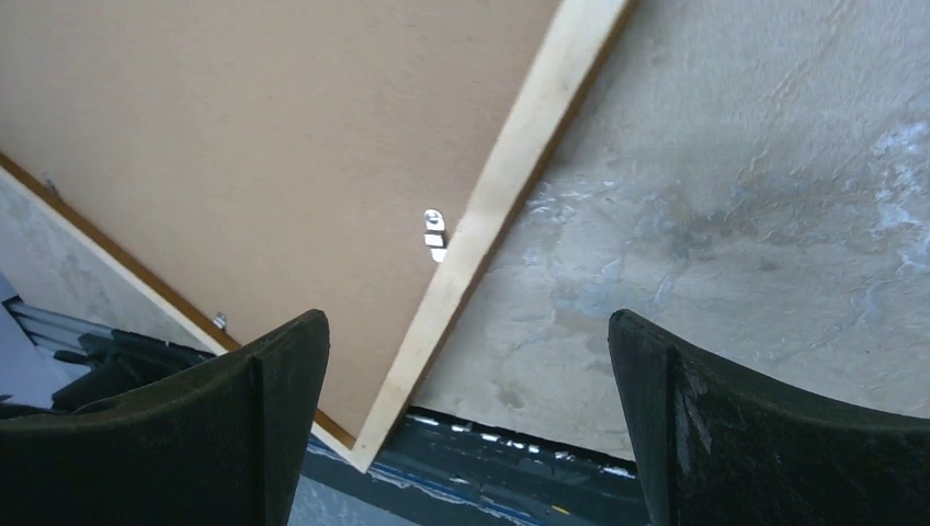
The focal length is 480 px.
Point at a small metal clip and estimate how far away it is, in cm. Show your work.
Location: (434, 236)
Endpoints: (435, 210), (435, 261)
Span in pixels = 261 - 210 = 51 px
True span ≈ 2.3 cm
Depth = focal length * true span / span in pixels = 480 * 2.3 / 51 = 21.6 cm
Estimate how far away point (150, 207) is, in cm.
29.6
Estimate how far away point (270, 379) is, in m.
0.106
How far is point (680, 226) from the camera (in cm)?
15.5
